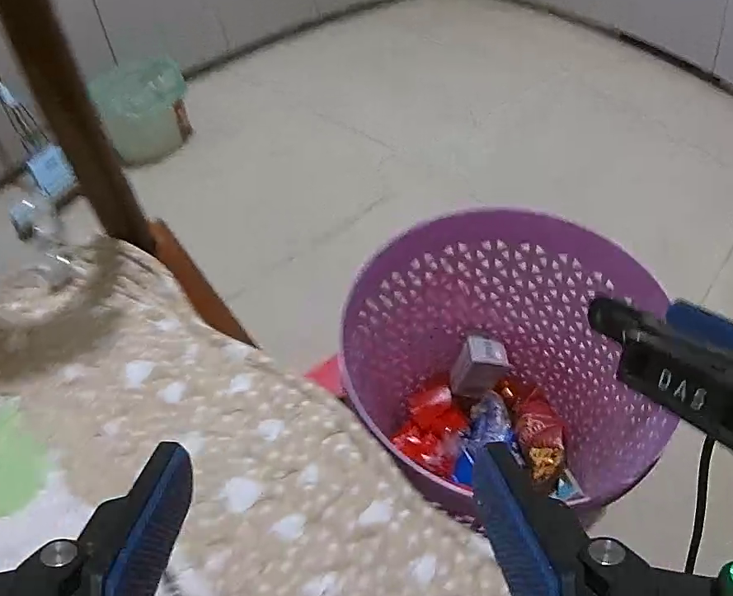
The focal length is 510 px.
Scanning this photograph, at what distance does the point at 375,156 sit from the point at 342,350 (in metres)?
0.920

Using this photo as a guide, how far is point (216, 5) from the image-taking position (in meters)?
1.391

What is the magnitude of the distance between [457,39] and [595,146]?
715 millimetres

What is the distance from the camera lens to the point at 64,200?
1.109 meters

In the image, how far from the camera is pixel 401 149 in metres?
1.135

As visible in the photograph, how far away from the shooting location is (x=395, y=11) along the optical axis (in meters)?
1.782

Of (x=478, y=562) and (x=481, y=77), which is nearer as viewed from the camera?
(x=478, y=562)

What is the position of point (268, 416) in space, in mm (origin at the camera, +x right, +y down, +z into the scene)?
(-46, 56, 232)

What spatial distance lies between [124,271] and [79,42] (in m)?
1.303

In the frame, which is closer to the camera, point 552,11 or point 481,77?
point 481,77

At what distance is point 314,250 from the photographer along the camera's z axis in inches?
37.08

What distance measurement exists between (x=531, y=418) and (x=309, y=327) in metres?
0.497

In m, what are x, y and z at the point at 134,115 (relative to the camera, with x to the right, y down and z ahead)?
(-0.545, -0.442, 1.066)

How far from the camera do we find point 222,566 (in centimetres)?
19.0

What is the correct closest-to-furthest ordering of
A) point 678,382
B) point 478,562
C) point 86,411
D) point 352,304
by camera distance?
point 678,382 < point 478,562 < point 86,411 < point 352,304

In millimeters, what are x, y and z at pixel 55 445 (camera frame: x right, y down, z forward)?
(-171, 81, 233)

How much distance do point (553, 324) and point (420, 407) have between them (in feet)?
0.443

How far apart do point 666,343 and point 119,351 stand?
0.896ft

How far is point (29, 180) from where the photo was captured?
123.4cm

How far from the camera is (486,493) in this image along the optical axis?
9.8 centimetres

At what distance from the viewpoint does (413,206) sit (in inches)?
39.56

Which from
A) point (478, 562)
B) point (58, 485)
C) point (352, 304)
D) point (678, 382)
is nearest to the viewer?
point (678, 382)
